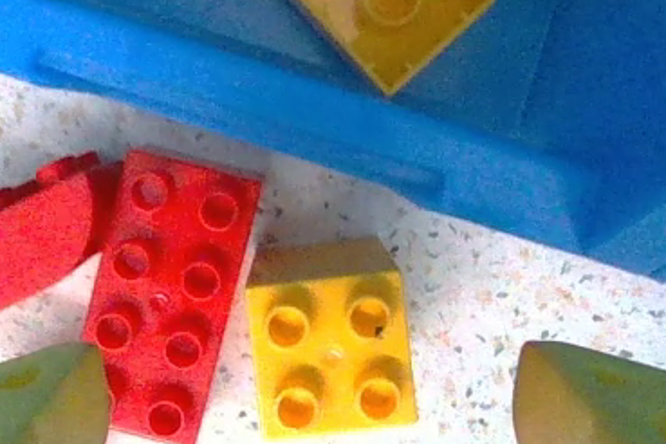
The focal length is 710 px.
Reading the objects left to right like words in a sentence, does the red long brick at pixel (x=170, y=291) come before or after the yellow square brick at pixel (x=329, y=336)?
Answer: Before
Rotate this picture by 180°. Which side is the red long brick at pixel (x=170, y=291) on relative to the yellow square brick at pixel (x=329, y=336), right or left?
Answer: Right
